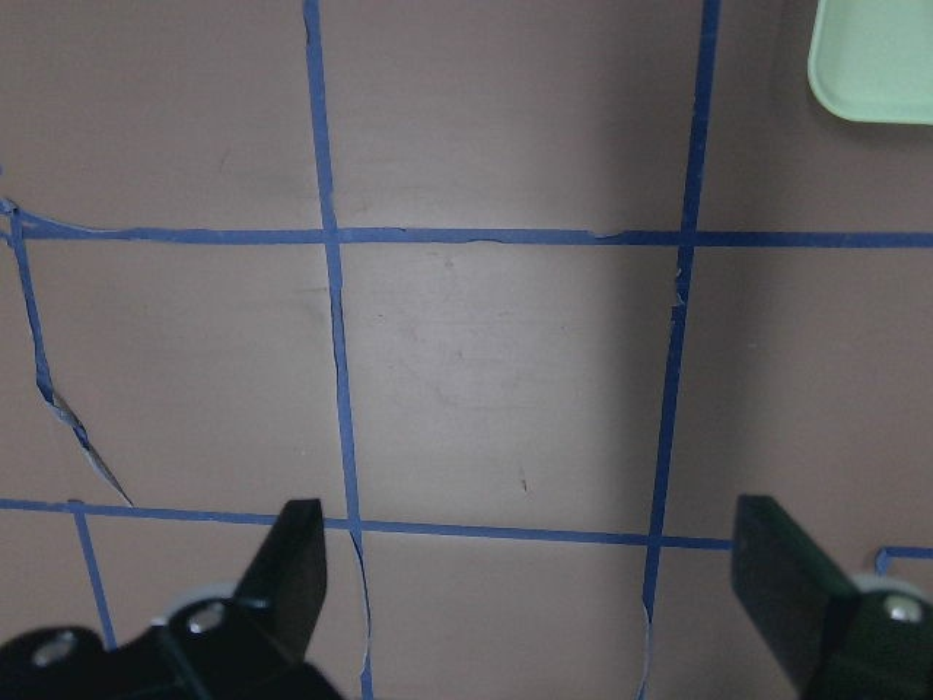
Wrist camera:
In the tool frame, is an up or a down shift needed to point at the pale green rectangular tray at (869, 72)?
Up.
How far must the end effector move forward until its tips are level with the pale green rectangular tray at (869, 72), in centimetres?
28.3 cm.
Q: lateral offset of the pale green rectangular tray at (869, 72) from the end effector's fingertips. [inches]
Right 8.4 in.
